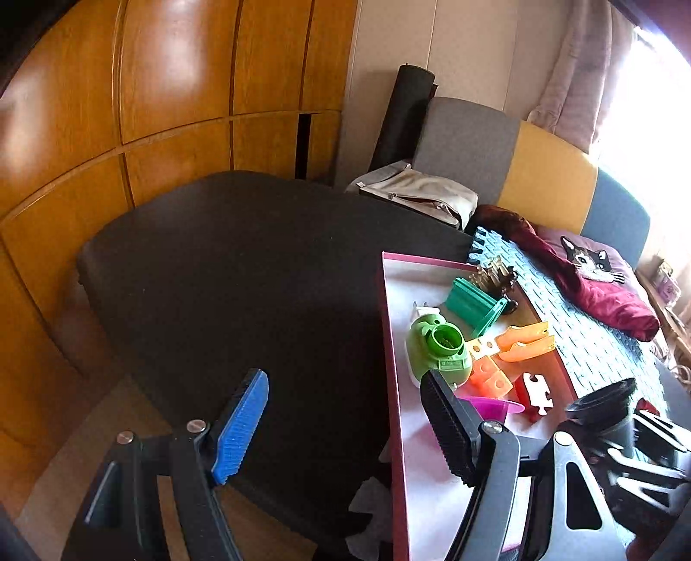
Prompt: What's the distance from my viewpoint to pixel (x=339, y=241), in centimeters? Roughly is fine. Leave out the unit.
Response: 39

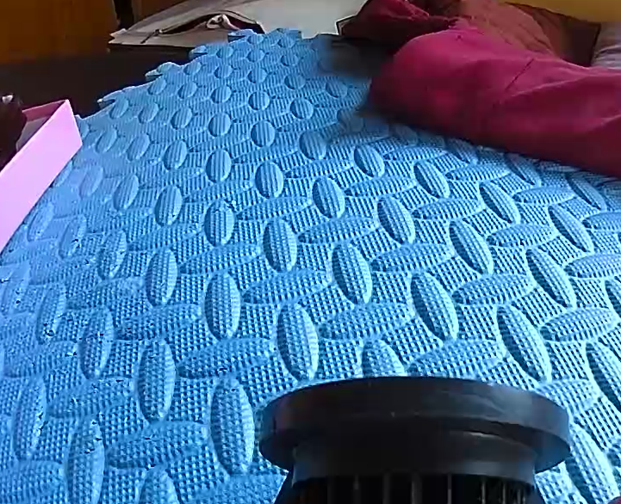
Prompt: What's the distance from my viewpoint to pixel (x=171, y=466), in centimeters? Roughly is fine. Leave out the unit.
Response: 13

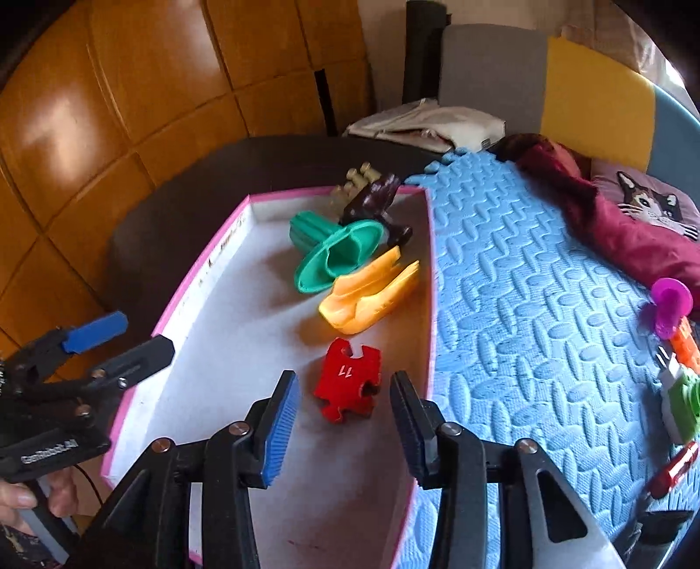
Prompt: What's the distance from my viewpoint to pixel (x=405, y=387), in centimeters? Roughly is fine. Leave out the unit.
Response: 10

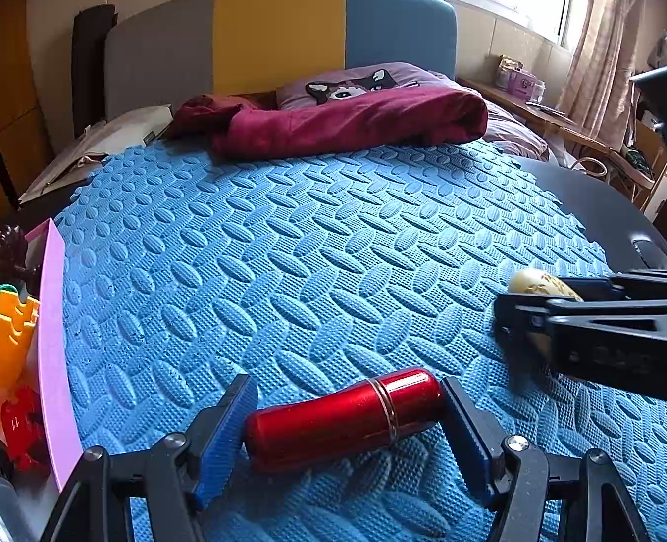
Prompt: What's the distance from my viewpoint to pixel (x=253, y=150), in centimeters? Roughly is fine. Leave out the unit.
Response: 26

